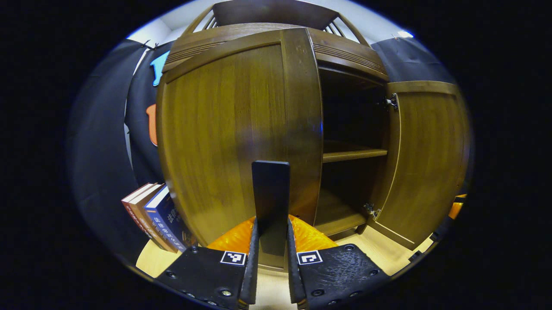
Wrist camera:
camera distance difference the point at x=370, y=92 vs the point at x=260, y=190:
19 cm
farther from lens, the point at x=384, y=168 or the point at x=172, y=221:
the point at x=384, y=168
the point at x=327, y=252 distance from the point at x=260, y=190:
8 cm
larger camera distance the point at x=327, y=252 or the point at x=344, y=224:
the point at x=344, y=224
the point at x=389, y=162 depth estimate:
29 cm
spatial distance the point at x=172, y=221 to the point at x=370, y=92:
72 cm
